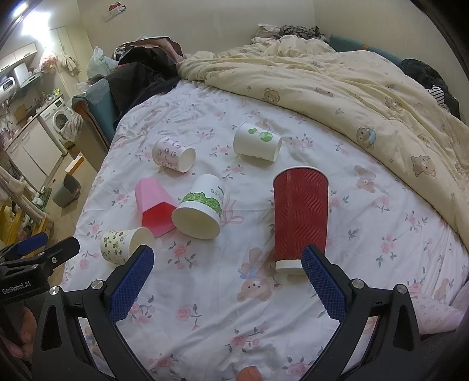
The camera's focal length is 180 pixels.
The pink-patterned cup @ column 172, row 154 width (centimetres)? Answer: For the pink-patterned cup @ column 172, row 154, the width is 5.7 centimetres.
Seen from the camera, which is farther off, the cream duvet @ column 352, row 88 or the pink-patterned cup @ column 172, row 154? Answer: Between the cream duvet @ column 352, row 88 and the pink-patterned cup @ column 172, row 154, the one lying at greater depth is the cream duvet.
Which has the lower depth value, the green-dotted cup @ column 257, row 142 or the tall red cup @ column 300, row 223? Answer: Measured from the camera, the closer of the green-dotted cup @ column 257, row 142 and the tall red cup @ column 300, row 223 is the tall red cup.
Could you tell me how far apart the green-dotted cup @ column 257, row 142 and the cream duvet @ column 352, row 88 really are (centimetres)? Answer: distance from the green-dotted cup @ column 257, row 142 to the cream duvet @ column 352, row 88 is roughly 42.3 centimetres
